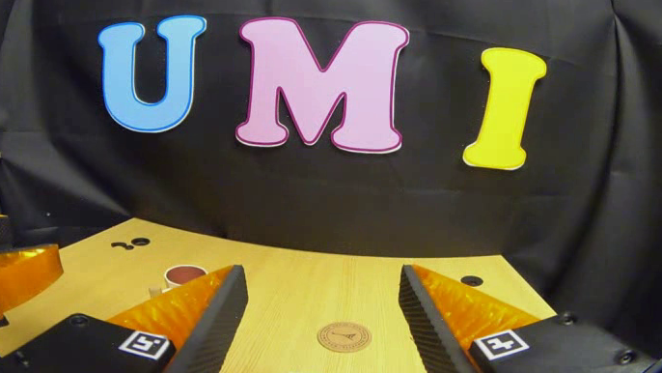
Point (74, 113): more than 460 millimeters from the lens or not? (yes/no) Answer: Yes
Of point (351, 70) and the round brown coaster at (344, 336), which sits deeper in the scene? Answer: Point (351, 70)
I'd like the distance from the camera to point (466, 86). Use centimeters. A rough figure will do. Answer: 59 centimeters
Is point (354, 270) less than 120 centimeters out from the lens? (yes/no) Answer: Yes
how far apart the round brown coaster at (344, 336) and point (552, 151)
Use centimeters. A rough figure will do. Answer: 65 centimeters
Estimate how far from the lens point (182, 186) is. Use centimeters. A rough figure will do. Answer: 75 centimeters
